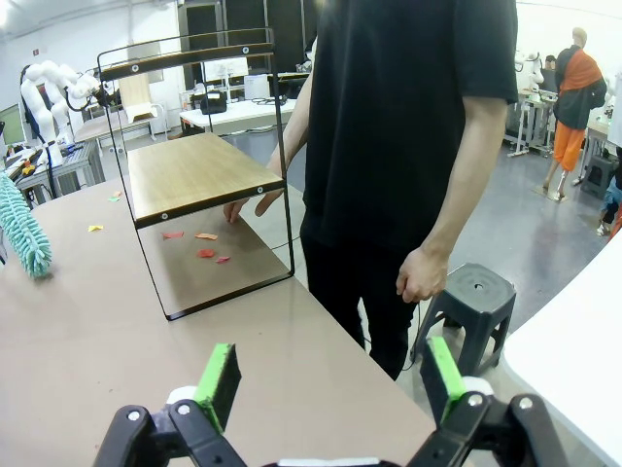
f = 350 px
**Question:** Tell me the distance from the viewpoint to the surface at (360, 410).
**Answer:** 0.34 m

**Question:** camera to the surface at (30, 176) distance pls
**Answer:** 1.72 m

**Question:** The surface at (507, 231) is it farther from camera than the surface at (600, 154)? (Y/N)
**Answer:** N

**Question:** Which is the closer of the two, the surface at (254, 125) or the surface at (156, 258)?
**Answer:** the surface at (156, 258)

